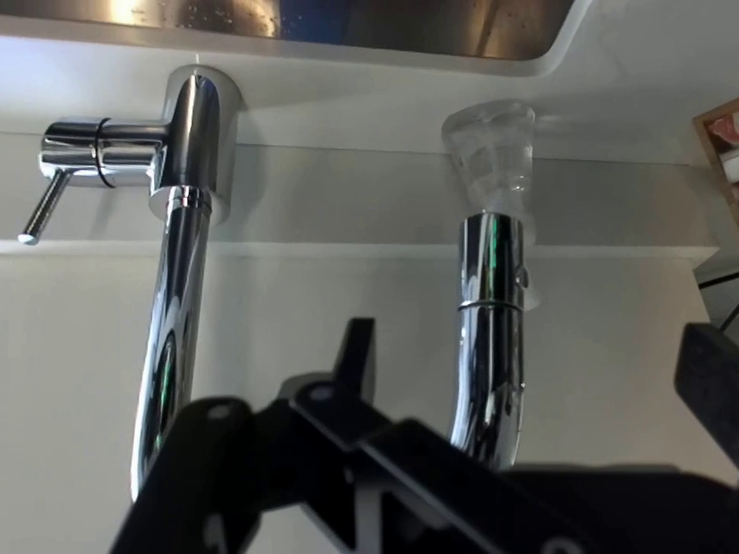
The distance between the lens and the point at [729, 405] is 12.7 centimetres.
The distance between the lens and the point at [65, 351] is 43.6 centimetres.
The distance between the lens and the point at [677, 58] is 44.4 centimetres.
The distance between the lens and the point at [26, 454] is 40.3 centimetres.
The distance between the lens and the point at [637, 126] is 51.6 centimetres.
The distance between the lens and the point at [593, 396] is 46.1 centimetres.
